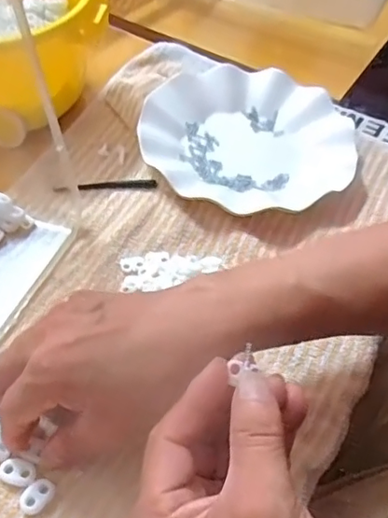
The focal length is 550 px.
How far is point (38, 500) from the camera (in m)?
0.321
